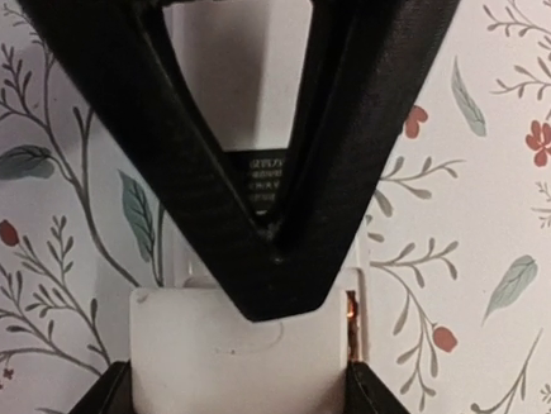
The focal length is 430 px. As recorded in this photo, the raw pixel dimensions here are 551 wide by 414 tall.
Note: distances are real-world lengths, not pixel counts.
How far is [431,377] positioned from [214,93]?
0.374 feet

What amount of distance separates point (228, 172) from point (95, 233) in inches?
3.17

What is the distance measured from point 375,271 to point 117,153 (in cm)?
9.0

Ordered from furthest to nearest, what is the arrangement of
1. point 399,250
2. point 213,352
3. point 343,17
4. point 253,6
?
point 399,250, point 253,6, point 213,352, point 343,17

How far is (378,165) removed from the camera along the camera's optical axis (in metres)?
0.063

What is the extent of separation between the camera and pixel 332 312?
95 millimetres

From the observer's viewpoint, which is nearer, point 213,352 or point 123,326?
point 213,352

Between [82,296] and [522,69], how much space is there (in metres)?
0.186

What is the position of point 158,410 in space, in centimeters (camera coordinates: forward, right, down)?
(8.9, -2.5, 4.7)

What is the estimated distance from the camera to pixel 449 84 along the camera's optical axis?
148 mm

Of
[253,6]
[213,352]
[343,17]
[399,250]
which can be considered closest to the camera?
[343,17]

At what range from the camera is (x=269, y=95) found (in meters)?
0.116

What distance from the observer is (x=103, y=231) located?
126 millimetres

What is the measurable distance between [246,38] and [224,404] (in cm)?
9.4

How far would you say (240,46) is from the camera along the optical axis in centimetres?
11.3

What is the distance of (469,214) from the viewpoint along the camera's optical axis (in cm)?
14.2

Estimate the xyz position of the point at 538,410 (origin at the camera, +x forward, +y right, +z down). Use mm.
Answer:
(135, 102, 80)

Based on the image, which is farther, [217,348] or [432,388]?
[432,388]

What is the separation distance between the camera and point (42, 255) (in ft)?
0.400

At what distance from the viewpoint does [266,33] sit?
0.114m

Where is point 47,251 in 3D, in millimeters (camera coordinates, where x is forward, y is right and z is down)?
(122, -71, 15)

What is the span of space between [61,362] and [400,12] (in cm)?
13.0

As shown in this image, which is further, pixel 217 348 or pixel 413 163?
pixel 413 163
